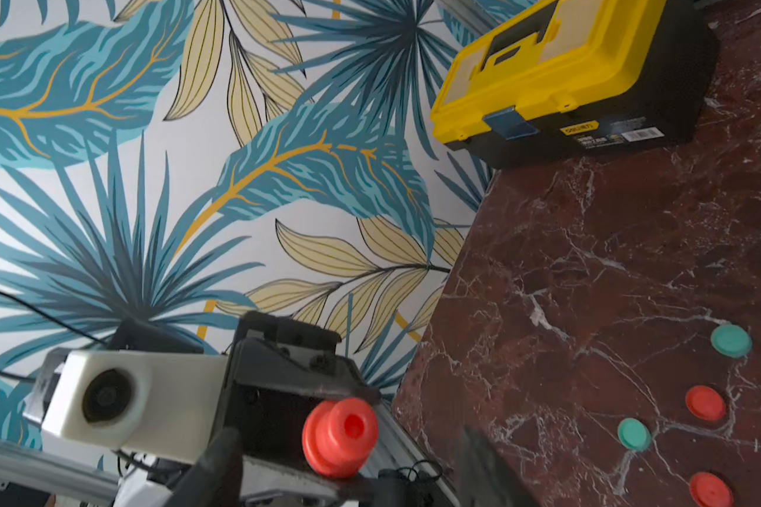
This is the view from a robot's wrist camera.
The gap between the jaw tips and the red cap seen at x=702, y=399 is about 432 millimetres.
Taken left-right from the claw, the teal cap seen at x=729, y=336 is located 349 millimetres right.
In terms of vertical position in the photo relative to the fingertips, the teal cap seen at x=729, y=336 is further up.
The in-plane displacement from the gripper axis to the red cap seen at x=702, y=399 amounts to 324 millimetres right and 209 millimetres down.
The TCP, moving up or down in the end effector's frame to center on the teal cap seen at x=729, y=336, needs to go 161 millimetres down.
